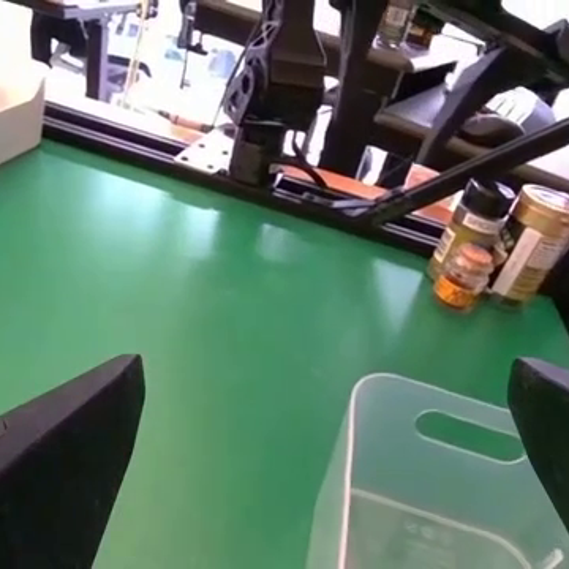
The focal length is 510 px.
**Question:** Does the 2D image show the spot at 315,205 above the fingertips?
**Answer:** Yes.

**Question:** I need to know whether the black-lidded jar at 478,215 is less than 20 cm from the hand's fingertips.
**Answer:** No.

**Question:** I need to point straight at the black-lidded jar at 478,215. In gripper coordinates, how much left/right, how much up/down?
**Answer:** Right by 18.1 cm; down by 4.0 cm.

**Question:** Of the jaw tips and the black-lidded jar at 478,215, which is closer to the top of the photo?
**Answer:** The black-lidded jar at 478,215.

